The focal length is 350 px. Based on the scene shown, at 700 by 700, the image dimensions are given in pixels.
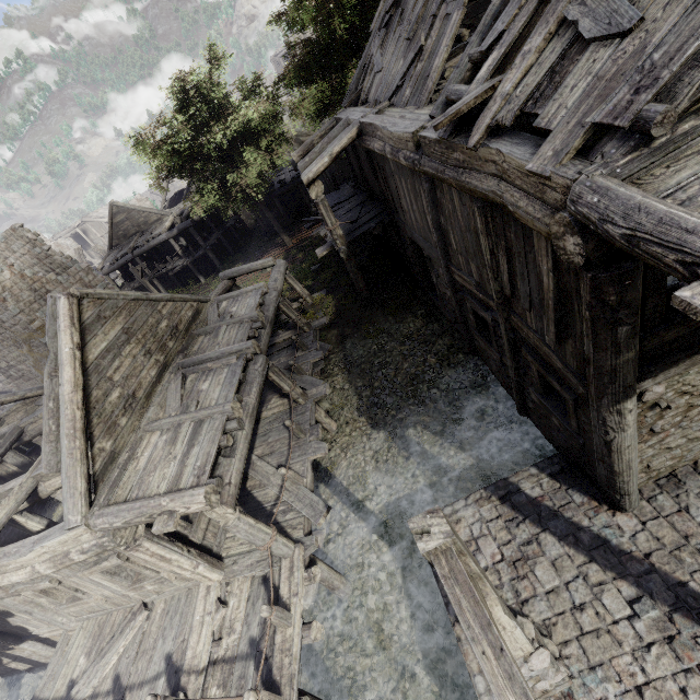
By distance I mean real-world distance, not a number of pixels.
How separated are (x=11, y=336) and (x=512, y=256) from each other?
27.8m

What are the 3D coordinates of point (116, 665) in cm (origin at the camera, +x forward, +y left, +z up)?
(783, 523, -706)

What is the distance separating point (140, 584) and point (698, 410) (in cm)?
1131

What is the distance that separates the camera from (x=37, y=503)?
17.8 m

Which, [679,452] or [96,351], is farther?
[96,351]

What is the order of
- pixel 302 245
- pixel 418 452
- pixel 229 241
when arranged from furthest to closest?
1. pixel 229 241
2. pixel 302 245
3. pixel 418 452

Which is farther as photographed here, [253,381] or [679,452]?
[253,381]

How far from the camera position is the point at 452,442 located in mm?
9867

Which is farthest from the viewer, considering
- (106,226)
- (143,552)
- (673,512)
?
(106,226)

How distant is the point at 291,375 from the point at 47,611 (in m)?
8.56

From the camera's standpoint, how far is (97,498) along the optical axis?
6.96 m

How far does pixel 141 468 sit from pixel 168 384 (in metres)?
2.62

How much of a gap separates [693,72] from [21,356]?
3080 cm

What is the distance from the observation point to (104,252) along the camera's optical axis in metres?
43.8

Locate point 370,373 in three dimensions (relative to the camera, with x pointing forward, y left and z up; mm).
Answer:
(12836, -742, -862)

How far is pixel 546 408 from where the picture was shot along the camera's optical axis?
22.5 ft

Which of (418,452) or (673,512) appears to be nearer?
(673,512)

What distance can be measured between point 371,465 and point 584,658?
6.23 metres

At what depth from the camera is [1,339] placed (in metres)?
21.5

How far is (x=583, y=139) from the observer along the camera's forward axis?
3.53 metres

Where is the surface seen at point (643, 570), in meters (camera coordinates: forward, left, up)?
(5.53, -4.64, -3.48)

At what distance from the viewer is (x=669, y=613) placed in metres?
5.09

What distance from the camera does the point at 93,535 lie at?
6754 mm
